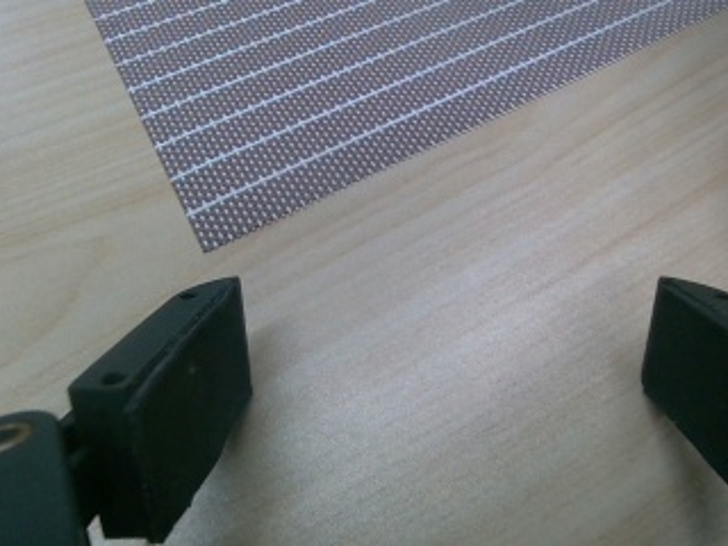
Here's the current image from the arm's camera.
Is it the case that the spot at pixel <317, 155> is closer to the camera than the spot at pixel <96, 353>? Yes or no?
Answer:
No
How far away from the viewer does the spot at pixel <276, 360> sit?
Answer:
10.7 centimetres
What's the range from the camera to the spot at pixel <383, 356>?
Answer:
10.6 centimetres
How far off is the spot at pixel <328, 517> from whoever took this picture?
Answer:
9.2 centimetres
